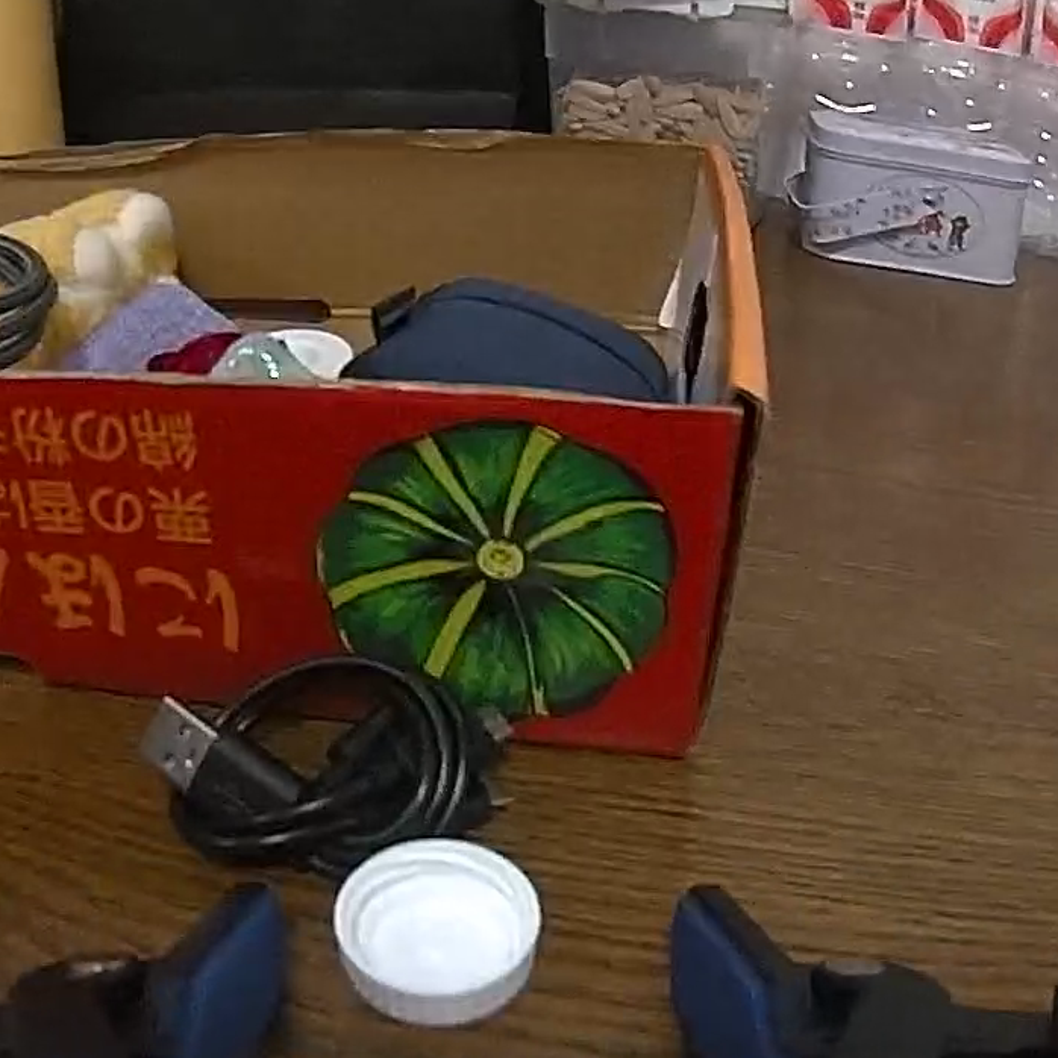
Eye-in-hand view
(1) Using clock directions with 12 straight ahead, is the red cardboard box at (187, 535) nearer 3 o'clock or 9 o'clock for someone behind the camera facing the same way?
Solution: 9 o'clock
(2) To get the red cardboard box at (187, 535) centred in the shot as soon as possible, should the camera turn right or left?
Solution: left
